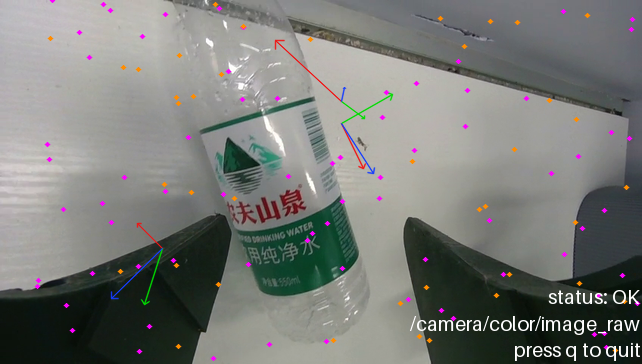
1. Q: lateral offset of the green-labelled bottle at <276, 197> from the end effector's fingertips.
Left: 0.7 inches
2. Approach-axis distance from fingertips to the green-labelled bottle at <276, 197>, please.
0.5 inches
